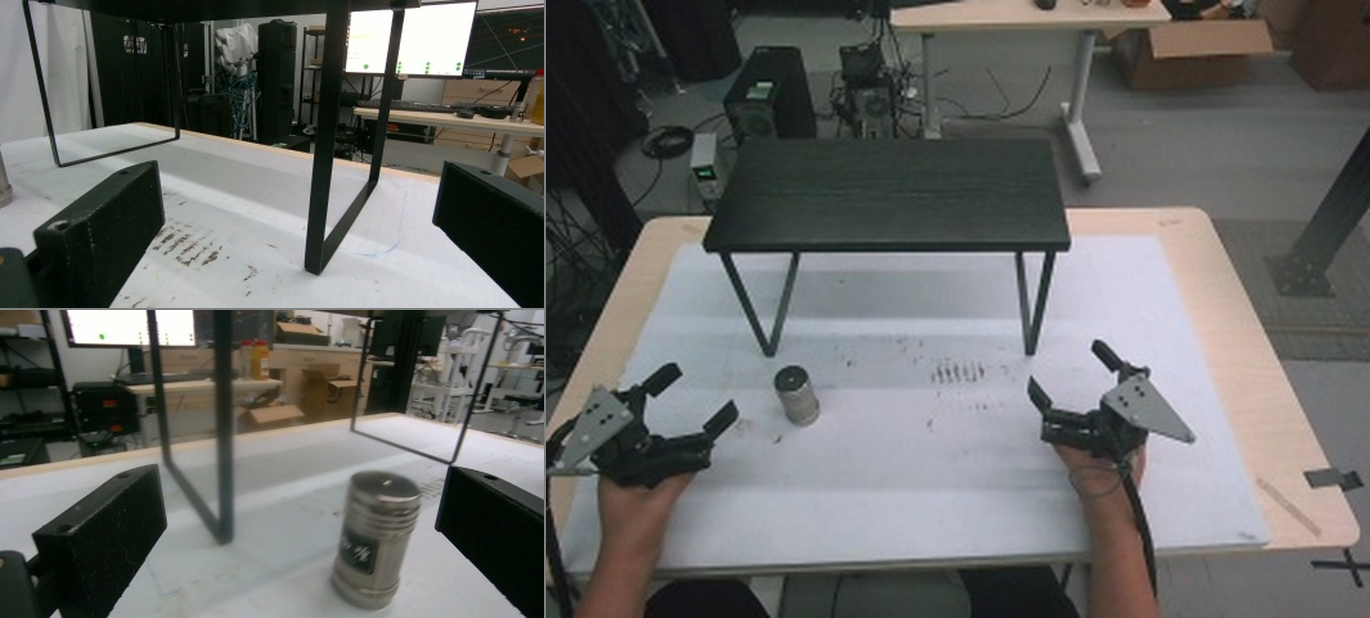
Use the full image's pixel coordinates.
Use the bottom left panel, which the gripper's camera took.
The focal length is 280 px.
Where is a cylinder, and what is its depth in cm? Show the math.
Pixel: (376, 537)
Edge pixels: (341, 533), (405, 545)
Span in the image = sqrt((405 - 341)^2 + (545 - 533)^2) = 65 px
Real span: about 3.6 cm
Depth = focal length * real span / span in the image = 280 * 3.6 / 65 = 15.5 cm
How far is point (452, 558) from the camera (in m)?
0.22
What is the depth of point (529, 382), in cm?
416.9
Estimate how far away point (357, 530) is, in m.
0.16
